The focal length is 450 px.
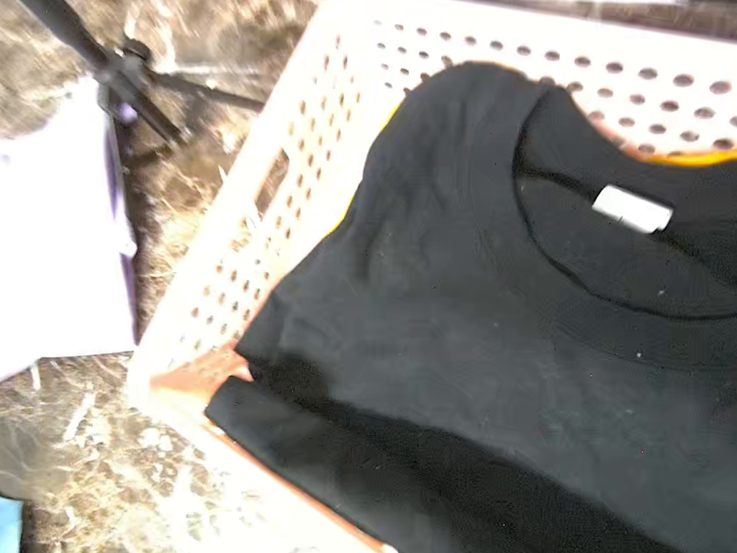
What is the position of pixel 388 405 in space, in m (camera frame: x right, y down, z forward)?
(0.010, 0.068, 0.250)

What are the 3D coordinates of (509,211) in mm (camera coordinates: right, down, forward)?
(71, -30, 248)

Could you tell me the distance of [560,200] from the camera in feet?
0.81

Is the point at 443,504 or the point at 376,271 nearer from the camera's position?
the point at 443,504

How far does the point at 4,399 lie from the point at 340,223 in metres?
0.33

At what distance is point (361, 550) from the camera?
0.595 feet

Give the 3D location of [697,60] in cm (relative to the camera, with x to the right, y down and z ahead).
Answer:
(13.7, -8.4, 21.9)

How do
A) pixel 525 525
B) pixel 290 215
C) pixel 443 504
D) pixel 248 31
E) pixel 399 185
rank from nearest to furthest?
1. pixel 443 504
2. pixel 525 525
3. pixel 399 185
4. pixel 290 215
5. pixel 248 31

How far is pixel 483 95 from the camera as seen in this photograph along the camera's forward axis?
0.26 metres

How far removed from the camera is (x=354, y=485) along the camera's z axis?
0.634 feet

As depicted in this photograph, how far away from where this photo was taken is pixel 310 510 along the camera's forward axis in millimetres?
190

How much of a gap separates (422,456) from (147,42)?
0.43m

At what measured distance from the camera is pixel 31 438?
325mm

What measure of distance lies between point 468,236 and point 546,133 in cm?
6.2

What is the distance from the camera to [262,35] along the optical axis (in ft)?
1.32

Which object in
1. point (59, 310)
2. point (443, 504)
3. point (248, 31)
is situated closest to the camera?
point (443, 504)

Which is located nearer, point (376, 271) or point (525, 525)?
point (525, 525)

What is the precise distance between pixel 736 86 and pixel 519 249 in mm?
103

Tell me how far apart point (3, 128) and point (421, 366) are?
50.5cm

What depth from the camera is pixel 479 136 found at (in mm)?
257

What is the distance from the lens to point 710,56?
21.6 cm

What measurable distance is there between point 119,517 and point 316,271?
21.7 cm

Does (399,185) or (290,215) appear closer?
(399,185)
